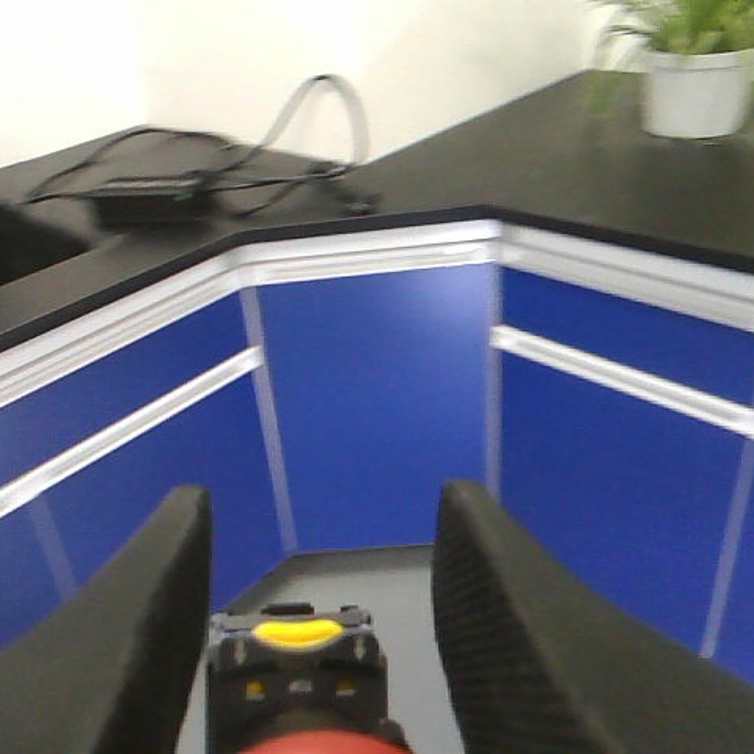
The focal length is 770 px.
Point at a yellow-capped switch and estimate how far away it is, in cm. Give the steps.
Pixel: (288, 635)
Edges: (255, 636), (340, 633)
Apparent span = sqrt((340 - 255)^2 + (636 - 633)^2) = 85 px
True span: about 1.4 cm
Distance from the camera = focal length * true span / apparent span = 770 * 1.4 / 85 = 12.7 cm
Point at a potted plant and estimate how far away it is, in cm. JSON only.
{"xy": [707, 47], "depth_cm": 117.6}
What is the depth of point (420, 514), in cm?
142.4
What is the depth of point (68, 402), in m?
1.055
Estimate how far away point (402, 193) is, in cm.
121.4
